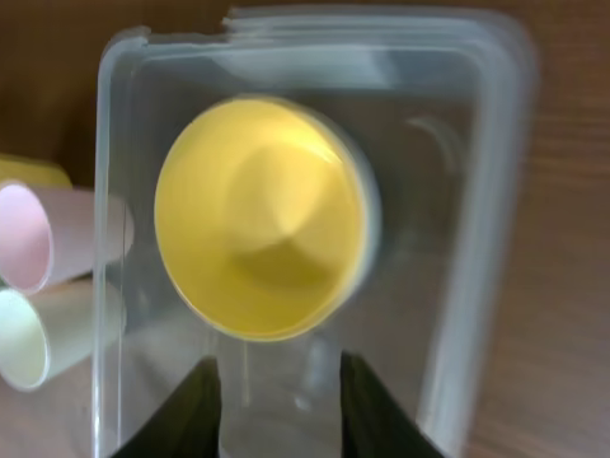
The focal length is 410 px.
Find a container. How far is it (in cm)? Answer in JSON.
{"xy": [416, 94], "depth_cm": 22.7}
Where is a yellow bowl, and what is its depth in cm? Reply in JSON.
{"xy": [266, 224], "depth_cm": 25.5}
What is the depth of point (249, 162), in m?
0.248
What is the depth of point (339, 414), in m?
0.270
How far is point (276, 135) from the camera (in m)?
0.230
